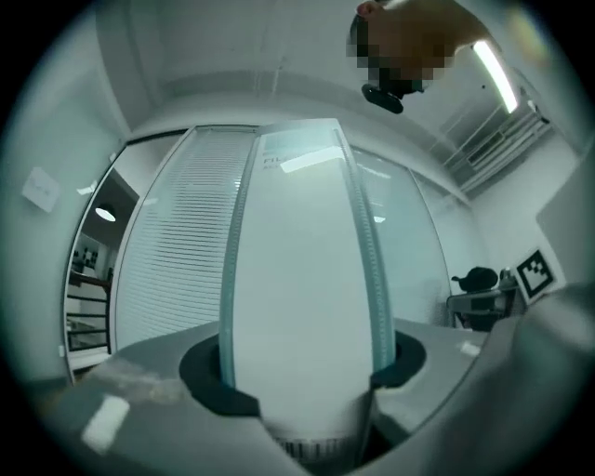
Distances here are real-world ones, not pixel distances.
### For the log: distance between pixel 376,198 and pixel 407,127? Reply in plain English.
Close to 70.6 inches.

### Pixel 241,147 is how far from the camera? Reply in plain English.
The depth is 32.7 inches.

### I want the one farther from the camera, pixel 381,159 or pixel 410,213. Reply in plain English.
Pixel 381,159 is farther.

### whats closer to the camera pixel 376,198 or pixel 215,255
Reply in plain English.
Should be pixel 215,255.

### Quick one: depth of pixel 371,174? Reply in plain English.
I'd estimate 38.0 inches.

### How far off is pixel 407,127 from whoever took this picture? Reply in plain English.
It's roughly 55.4 inches from the lens.

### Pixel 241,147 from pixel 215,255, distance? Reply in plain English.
Around 30.0 inches, point to point.

